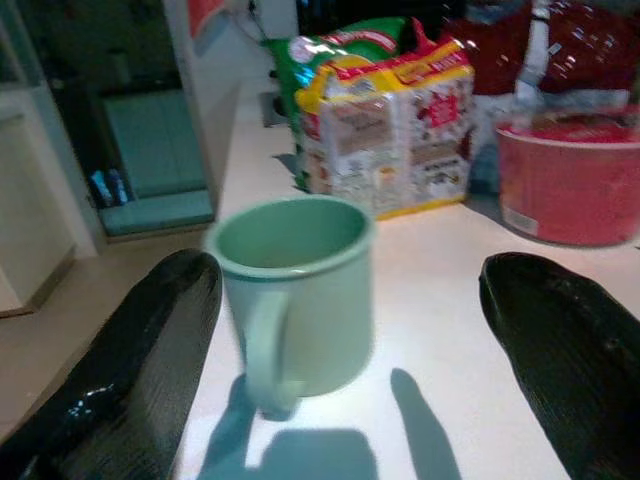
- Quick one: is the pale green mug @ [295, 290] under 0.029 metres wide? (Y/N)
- N
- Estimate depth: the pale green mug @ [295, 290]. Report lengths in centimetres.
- 16.6 centimetres
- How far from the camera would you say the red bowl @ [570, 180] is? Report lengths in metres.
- 0.268 metres
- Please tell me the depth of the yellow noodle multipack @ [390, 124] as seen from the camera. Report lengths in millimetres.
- 320 millimetres
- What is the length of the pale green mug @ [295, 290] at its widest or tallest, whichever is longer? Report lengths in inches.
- 4.0 inches
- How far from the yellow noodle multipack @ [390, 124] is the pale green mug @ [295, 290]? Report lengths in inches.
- 7.9 inches
